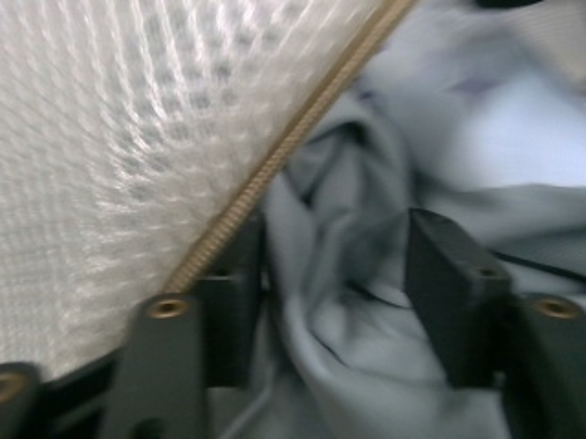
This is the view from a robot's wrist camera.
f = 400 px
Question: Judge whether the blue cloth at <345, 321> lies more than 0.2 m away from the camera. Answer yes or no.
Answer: No

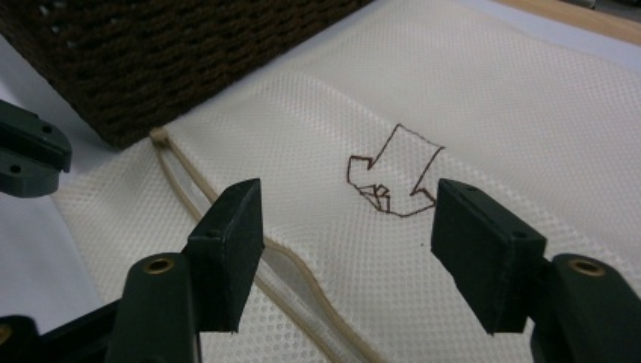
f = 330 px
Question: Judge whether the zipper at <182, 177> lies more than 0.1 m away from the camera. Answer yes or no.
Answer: Yes

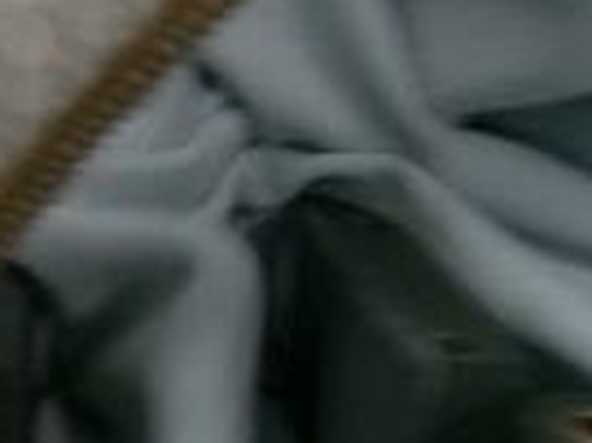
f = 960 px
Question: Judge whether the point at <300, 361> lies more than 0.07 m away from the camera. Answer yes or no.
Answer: Yes

